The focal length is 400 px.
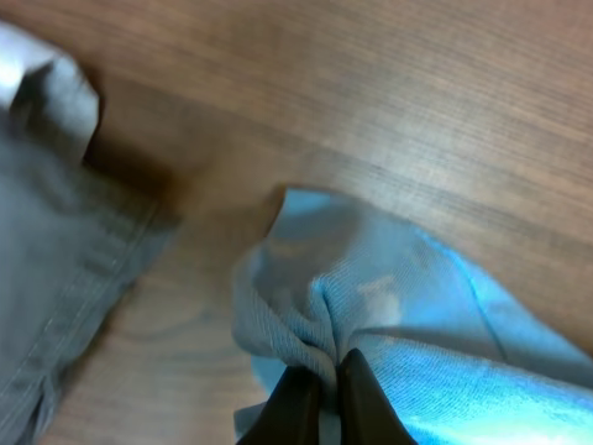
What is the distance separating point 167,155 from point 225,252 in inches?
1.97

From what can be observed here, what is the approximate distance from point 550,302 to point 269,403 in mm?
179

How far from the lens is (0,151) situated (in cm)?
12.7

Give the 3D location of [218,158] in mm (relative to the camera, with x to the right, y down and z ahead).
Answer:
(-34, -28, 181)

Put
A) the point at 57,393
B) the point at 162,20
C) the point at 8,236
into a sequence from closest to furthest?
1. the point at 8,236
2. the point at 57,393
3. the point at 162,20

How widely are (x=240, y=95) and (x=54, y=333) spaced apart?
11.2cm

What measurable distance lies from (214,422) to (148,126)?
145mm

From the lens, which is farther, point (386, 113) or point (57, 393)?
point (386, 113)

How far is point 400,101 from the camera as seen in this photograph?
0.17m

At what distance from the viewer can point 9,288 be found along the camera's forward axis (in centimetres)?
12.8

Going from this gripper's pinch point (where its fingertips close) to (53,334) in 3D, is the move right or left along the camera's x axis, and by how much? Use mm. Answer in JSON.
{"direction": "left", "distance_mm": 84}

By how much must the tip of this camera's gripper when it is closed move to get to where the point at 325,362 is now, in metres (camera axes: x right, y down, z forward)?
(-0.001, -0.004, -0.010)

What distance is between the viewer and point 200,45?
17.3 cm

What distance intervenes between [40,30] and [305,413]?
0.619 ft

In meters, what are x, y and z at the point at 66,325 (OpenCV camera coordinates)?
(-0.073, 0.033, 0.134)

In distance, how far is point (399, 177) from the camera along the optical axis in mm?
180

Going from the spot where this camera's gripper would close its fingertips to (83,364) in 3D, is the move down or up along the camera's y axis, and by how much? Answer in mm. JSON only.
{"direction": "down", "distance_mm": 33}

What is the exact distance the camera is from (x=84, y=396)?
20.2 cm

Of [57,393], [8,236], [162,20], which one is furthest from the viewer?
[162,20]

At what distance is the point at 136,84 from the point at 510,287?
0.641ft

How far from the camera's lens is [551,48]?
169 millimetres

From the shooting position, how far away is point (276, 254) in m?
0.18

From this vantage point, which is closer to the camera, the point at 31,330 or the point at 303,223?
the point at 31,330

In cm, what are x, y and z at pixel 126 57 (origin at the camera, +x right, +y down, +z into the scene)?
(-7.1, -6.9, 17.5)

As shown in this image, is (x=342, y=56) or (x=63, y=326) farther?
(x=342, y=56)

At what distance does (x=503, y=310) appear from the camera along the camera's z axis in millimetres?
187

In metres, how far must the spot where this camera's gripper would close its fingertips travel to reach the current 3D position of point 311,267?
0.08
